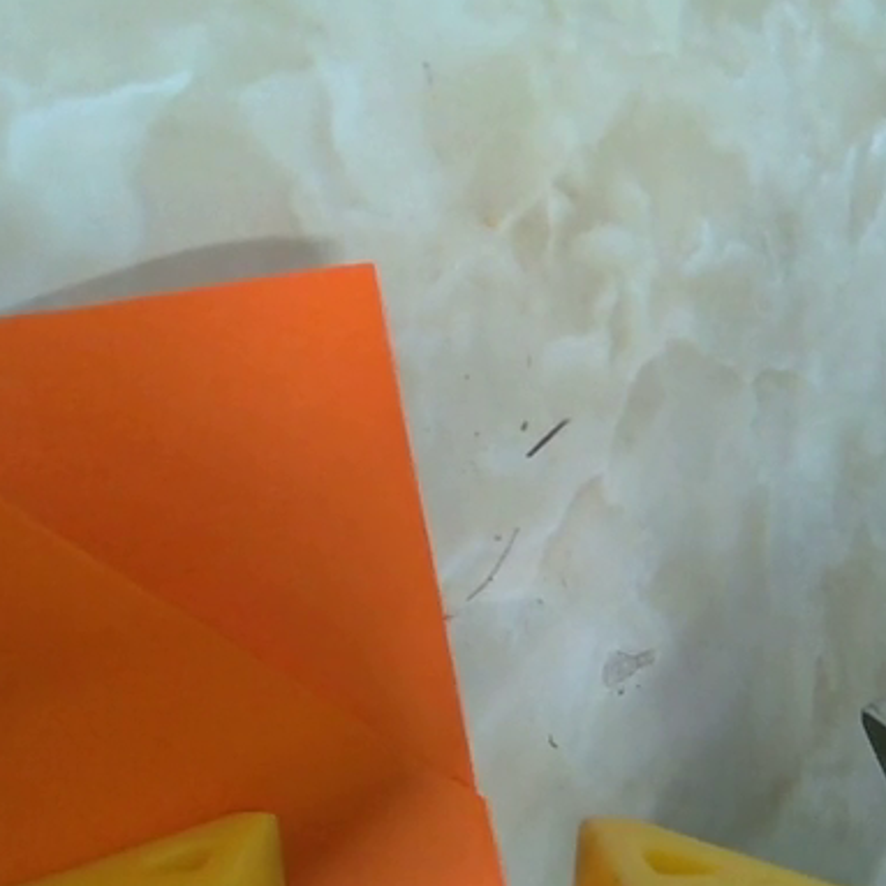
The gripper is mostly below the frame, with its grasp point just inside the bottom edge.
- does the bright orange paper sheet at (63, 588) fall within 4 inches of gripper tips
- Yes
